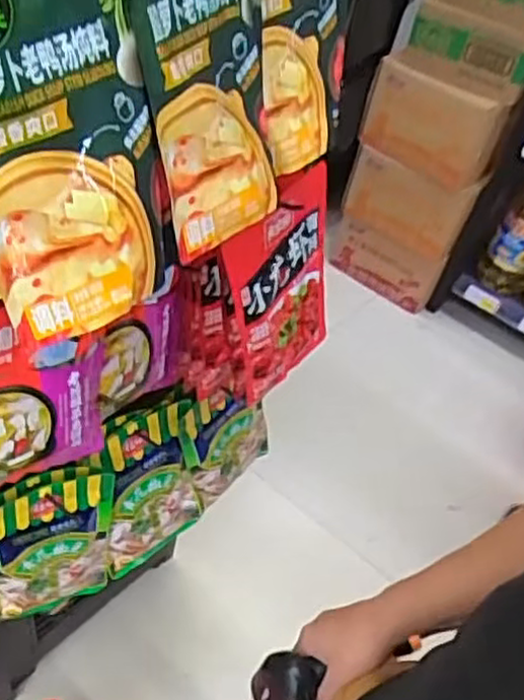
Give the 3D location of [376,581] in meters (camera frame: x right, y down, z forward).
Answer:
(0.250, 0.521, 1.592)

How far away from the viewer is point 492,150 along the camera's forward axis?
1.814 m

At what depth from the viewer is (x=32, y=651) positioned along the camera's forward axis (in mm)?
1215

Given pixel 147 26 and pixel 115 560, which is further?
pixel 115 560

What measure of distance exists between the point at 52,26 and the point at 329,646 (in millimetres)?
531

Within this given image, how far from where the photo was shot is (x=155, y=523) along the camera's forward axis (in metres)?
1.027

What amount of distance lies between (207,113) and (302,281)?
360mm

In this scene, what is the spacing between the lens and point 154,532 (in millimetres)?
1029

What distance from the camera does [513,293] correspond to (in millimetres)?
2018

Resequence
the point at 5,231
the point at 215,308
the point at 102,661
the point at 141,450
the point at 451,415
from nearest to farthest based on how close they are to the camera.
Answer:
the point at 5,231 < the point at 215,308 < the point at 141,450 < the point at 102,661 < the point at 451,415

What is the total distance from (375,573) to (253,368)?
2.935 ft

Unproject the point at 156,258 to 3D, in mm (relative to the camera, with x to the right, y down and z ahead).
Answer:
(-83, -67, 560)

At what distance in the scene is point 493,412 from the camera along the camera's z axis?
1.923m

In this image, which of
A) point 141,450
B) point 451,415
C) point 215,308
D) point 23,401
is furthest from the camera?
point 451,415

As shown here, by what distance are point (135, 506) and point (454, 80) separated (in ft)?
4.029

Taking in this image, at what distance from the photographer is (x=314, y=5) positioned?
28.23 inches

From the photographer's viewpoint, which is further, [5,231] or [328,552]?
[328,552]

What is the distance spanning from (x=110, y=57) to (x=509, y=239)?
161.5 cm

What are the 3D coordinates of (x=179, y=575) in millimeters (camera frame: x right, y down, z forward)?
(-171, 476, 1442)

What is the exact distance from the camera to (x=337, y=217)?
220.3 cm

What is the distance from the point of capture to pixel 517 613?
0.315 m

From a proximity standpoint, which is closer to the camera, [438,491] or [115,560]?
[115,560]

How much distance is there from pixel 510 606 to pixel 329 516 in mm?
1342
